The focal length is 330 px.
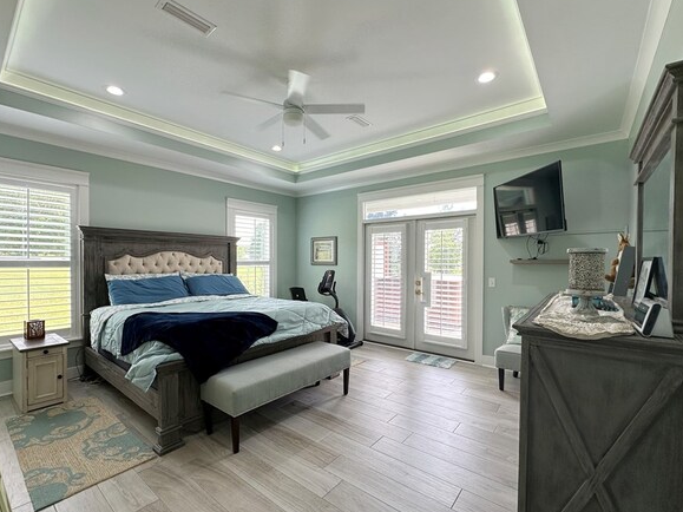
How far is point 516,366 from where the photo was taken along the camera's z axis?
3.30m

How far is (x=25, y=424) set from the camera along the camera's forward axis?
262 centimetres

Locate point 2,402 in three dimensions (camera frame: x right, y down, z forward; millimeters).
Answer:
(-3293, 1429, 3021)

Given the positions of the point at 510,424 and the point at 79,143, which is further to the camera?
the point at 79,143

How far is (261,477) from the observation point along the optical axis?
2.06 meters

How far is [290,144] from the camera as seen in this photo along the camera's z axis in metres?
4.64

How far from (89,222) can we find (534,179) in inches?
202

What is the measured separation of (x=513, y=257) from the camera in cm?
415

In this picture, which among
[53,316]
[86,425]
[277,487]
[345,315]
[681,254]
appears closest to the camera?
[681,254]

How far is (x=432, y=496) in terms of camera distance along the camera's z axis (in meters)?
1.94

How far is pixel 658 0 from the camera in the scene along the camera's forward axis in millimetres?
1868

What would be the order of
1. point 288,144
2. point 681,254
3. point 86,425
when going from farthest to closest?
point 288,144 → point 86,425 → point 681,254

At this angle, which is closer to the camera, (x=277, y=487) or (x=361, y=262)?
(x=277, y=487)

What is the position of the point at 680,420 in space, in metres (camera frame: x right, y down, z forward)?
(1.16, 0.57, 1.14)

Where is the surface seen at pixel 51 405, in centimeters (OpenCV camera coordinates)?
(-273, 141, 294)

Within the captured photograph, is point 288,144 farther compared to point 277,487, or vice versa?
point 288,144

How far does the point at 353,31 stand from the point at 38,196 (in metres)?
3.70

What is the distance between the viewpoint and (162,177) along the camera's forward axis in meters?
4.53

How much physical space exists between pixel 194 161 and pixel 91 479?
370 centimetres

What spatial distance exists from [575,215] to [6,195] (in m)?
6.11

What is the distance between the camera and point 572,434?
1293 mm

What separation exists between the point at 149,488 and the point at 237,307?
1.83m

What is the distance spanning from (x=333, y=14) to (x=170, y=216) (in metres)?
3.57
